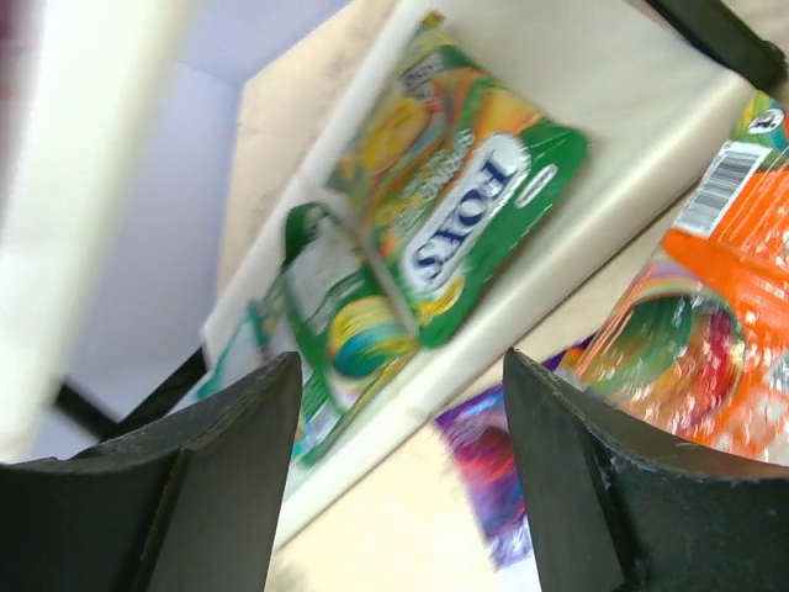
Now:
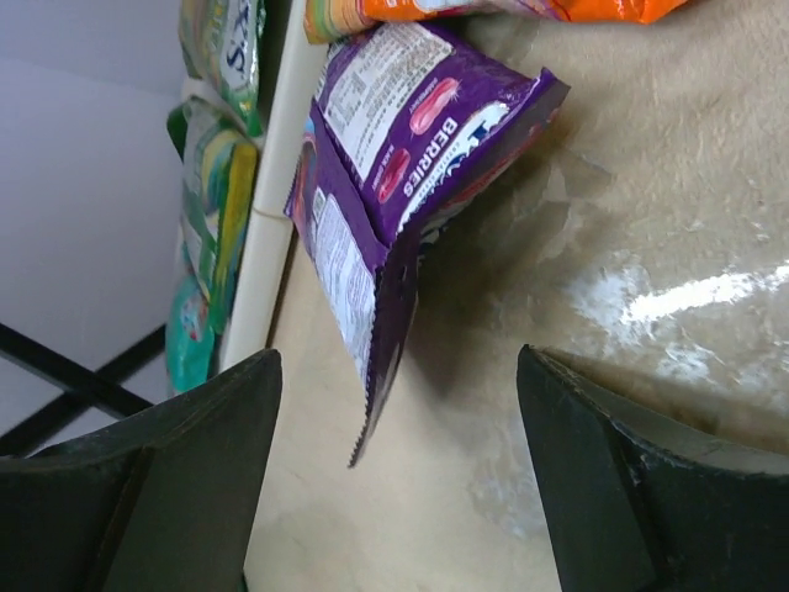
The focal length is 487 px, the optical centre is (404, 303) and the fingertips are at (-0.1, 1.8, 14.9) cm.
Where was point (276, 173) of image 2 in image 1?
[439, 385]
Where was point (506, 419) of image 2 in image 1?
out of view
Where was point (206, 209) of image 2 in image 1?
[335, 360]
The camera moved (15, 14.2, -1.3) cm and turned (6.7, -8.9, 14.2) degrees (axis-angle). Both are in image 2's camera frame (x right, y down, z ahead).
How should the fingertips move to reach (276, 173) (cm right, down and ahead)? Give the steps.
In image 1: (439, 385)
Lens distortion: small
With the camera's turn undone = (439, 385) rotated by (-6.7, 8.9, -14.2) degrees = (545, 426)
Disparity in x = 545 - 276 = 269 px
Pixels from centre = 545 - 404 = 141 px
Depth = (focal length * move right - pixels from centre * move ahead) / disparity = (487 * 15 - 141 * (-1.3)) / 269 = (7305 - (-183.3)) / 269 = 7488.3 / 269 = 27.8 cm
Right of the camera = (x - centre x) * depth / focal length = (276 - 404) * 27.8 / 487 = -7.3 cm
Down from the camera = (y - centre y) * depth / focal length = (173 - 303) * 27.8 / 487 = -7.4 cm
From the fingertips = (right, down, depth) - fingertips = (-7.3, -7.4, 27.8) - (-0.1, 1.8, 14.9) = (-7.2, -9.2, 12.9) cm
If I closed now, would that point be between the fingertips? no
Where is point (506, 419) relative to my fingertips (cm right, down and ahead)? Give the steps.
In image 1: out of view, so can't triangulate
Estimated depth ~ 15.8 cm
Right of the camera = (x - centre x) * depth / focal length = (506 - 404) * 15.8 / 487 = 3.3 cm
Down from the camera = (y - centre y) * depth / focal length = (419 - 303) * 15.8 / 487 = 3.8 cm
From the fingertips = (right, down, depth) - fingertips = (3.3, 3.8, 15.8) - (-0.1, 1.8, 14.9) = (3.4, 2.0, 0.9) cm
If I closed now, would that point be between the fingertips? no
